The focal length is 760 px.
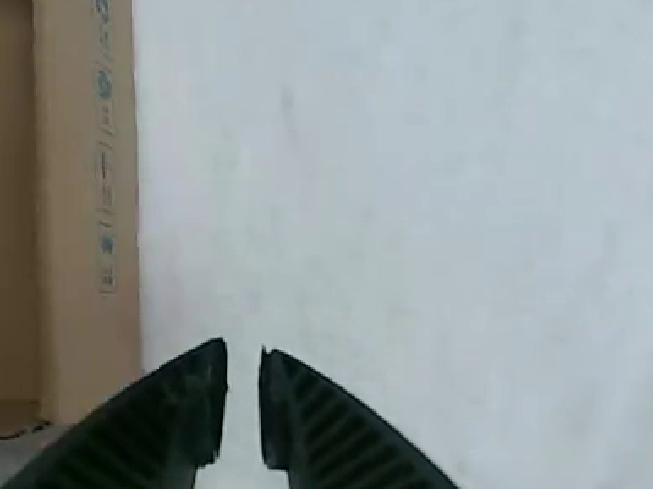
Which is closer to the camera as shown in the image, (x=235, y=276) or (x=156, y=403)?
(x=156, y=403)

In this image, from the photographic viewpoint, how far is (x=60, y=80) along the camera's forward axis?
198mm

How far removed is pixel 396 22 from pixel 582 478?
139 mm

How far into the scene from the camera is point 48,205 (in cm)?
18.7

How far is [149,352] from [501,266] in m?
0.109

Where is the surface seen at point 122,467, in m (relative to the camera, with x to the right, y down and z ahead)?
(-0.028, 0.031, 0.102)

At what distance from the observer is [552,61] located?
0.733ft

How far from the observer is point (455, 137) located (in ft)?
0.737

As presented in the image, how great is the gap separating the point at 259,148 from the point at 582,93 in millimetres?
93

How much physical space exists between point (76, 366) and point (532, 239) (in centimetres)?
12.8

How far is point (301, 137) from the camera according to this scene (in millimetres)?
232

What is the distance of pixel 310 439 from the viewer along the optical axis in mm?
114

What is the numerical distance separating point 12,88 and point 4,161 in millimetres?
25

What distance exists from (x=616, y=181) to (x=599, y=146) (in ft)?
0.036

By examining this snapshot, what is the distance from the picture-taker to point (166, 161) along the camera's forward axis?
0.780 feet

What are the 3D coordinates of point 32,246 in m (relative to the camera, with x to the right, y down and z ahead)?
(-0.095, 0.000, 0.244)

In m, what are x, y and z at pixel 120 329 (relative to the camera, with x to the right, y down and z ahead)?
(-0.060, 0.025, 0.220)

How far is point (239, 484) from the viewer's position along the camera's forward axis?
22.0cm

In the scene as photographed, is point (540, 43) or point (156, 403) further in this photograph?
point (540, 43)

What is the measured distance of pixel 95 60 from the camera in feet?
0.726
